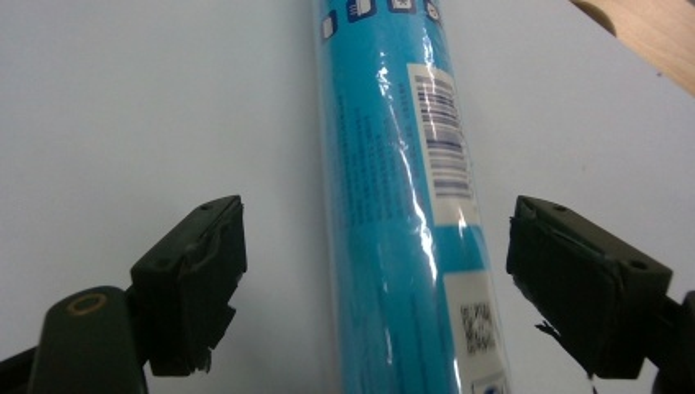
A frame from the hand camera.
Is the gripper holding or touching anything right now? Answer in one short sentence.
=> No, the gripper's jaws are open and don't appear to be touching anything.
Say how far pixel (90, 68) is from the long blue plastic-wrapped tube at pixel (394, 204). [centimetres] Return JSON.
=> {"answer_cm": 17.4}
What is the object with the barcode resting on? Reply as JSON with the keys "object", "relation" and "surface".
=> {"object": "blue plastic-wrapped roll", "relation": "on", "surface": "white surface"}
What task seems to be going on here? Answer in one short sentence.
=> The gripper seems to be lining up to pick up the item between its open jaws.
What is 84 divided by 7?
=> It is 12.
how far pixel (474, 340) from pixel (472, 59)
[centimetres] Return JSON.
=> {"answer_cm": 16.6}
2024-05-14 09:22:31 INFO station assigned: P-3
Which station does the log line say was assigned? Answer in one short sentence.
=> The assigned station is P-3.
hey which is further back, pixel (536, 327) or pixel (364, 296)
Return JSON.
=> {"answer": "pixel (536, 327)"}
Give the 3D distance separating pixel (364, 296) and pixel (271, 258). [centimetres] Return JSON.
=> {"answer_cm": 6.5}
